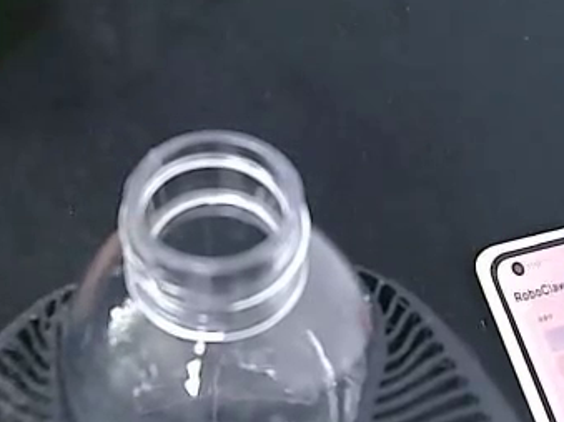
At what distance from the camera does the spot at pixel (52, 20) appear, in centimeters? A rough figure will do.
25cm.

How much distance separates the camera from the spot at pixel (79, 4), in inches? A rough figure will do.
10in.

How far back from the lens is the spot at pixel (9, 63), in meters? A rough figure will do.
0.24m.

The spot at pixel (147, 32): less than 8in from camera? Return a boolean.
False

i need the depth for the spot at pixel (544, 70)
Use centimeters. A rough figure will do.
31cm.

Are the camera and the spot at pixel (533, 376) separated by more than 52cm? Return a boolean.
False

